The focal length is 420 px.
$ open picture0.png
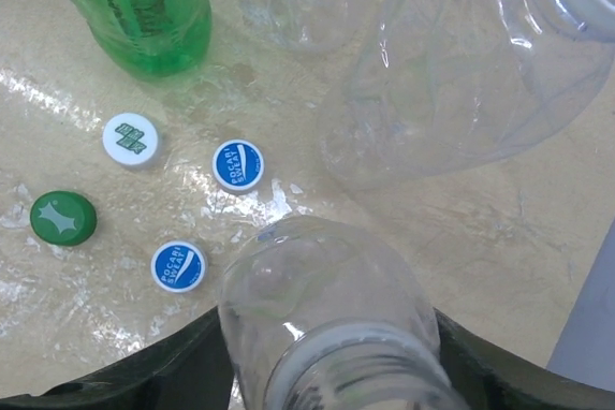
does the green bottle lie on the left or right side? Left
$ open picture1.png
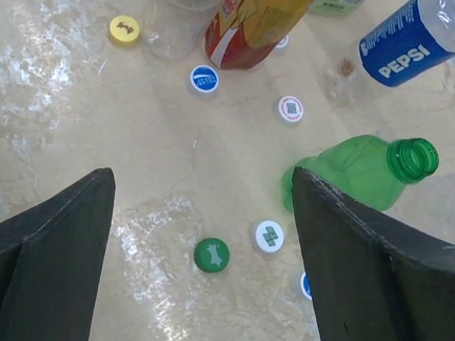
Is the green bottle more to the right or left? Right
